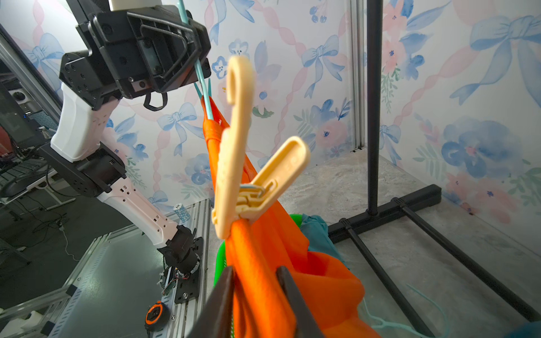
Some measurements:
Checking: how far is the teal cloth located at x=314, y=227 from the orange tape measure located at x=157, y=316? Approximately 0.449 m.
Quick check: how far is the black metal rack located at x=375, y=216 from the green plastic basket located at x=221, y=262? ~0.424 m
